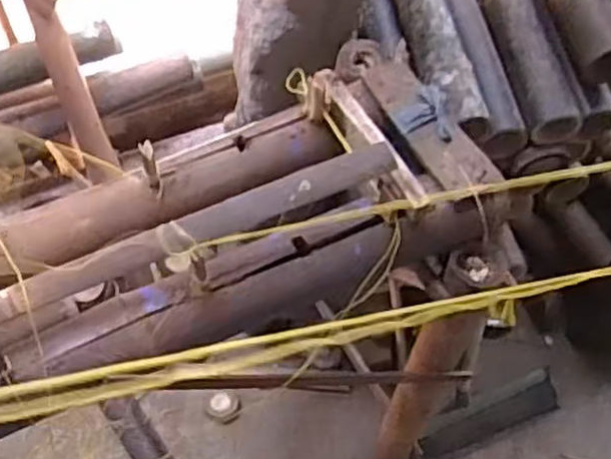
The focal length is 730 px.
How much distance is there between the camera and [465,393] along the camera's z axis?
1575mm

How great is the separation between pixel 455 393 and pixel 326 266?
0.999 m

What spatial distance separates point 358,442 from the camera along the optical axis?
1533 millimetres

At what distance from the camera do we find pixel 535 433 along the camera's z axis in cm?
164.4

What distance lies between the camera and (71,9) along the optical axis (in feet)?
5.485

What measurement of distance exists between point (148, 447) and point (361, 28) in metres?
0.934

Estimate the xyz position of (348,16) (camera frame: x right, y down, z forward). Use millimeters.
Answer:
(53, -287, 1033)

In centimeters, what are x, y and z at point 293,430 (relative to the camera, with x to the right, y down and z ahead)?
(-2.7, 43.2, 153.3)

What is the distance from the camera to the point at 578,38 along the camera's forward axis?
3.346ft

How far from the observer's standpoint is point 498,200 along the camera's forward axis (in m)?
0.719

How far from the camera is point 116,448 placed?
58.13 inches

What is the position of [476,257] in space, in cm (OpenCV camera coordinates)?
(16.5, 2.9, 73.8)

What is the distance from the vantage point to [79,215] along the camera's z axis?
0.675 m

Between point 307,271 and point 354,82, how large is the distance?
0.746ft

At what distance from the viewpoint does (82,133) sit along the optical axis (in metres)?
1.219

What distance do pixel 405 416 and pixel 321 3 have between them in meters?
0.582
